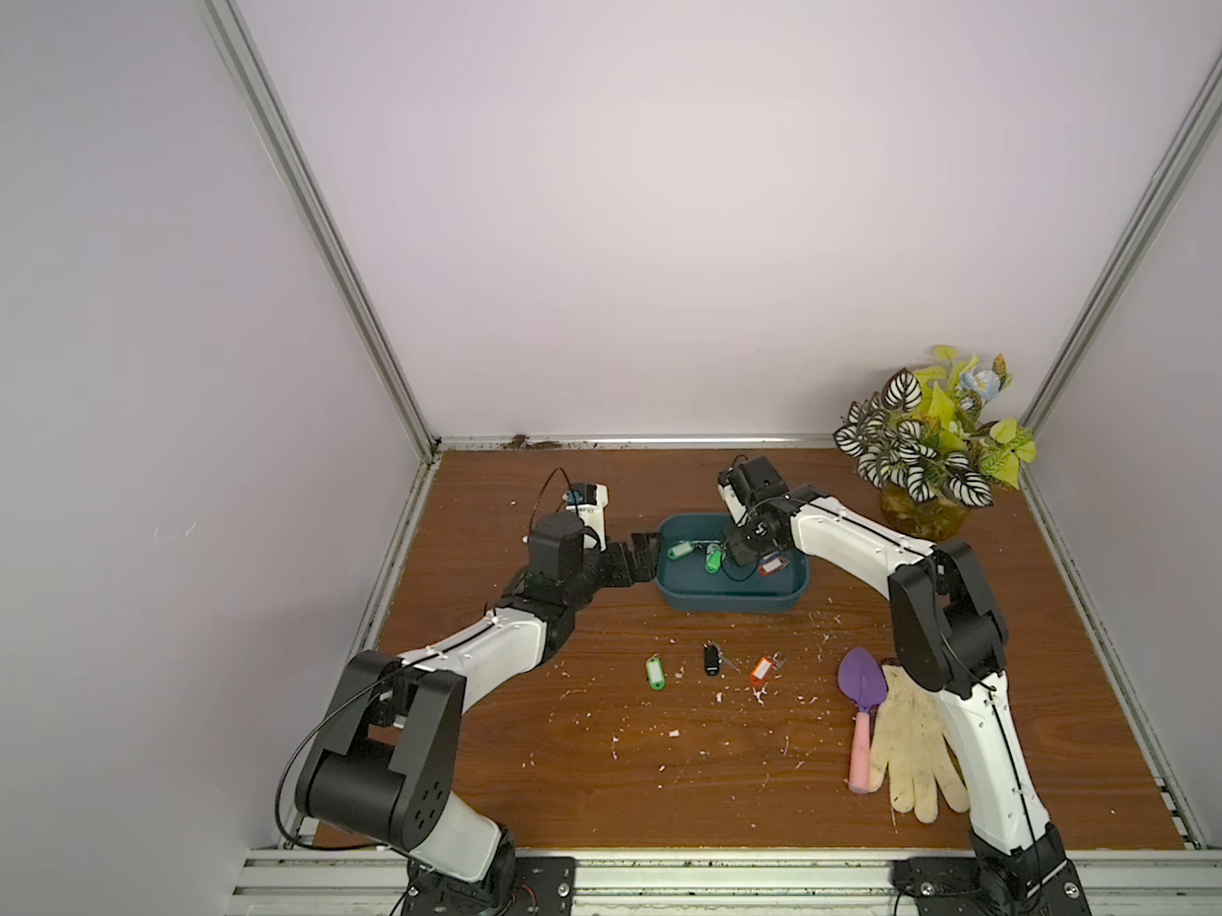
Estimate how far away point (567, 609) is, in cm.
72.3
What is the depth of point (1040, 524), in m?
1.15
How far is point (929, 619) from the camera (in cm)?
58.8
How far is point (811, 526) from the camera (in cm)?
73.6
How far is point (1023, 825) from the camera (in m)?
0.64
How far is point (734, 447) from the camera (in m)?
1.23
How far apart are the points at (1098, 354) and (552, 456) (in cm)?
99.4
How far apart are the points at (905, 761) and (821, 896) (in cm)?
20.3
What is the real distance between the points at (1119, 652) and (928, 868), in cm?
51.2
